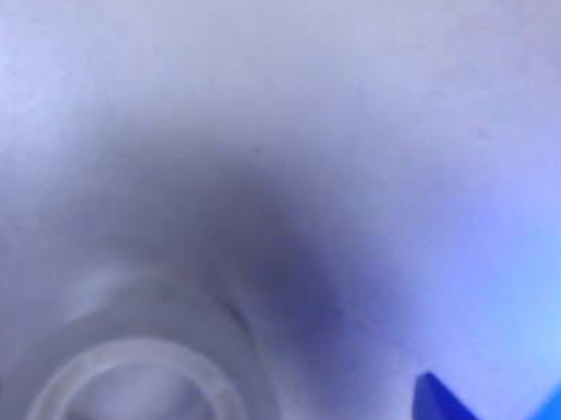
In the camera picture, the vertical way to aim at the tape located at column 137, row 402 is down.
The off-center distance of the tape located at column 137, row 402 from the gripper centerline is 0.8 centimetres to the left.
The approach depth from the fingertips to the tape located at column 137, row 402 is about 1.4 centimetres.
